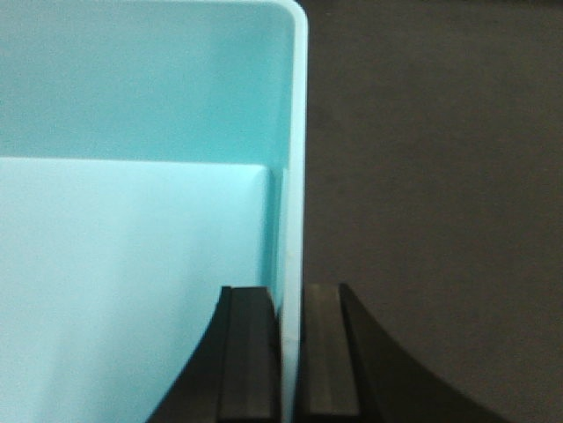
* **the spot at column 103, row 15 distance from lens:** 181mm.
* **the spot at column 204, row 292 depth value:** 224mm.
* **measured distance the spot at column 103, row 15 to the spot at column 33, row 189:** 108mm.
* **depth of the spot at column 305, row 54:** 170mm.
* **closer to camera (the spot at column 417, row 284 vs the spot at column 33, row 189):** The spot at column 33, row 189.
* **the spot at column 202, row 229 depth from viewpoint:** 236mm.
